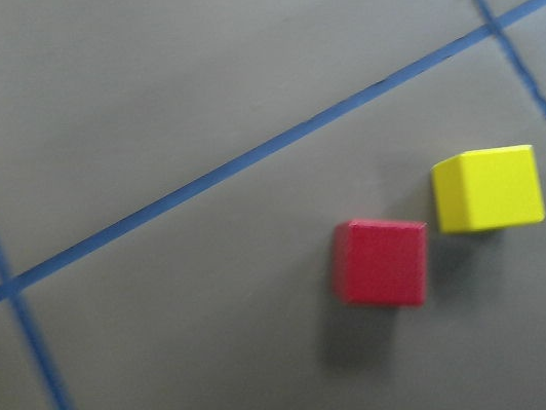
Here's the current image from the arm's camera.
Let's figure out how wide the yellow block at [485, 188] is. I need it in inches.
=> 2.6 in.
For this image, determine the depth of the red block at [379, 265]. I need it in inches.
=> 11.5 in.
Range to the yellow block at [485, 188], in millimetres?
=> 299 mm.
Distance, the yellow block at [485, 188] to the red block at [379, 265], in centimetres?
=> 8.3 cm.
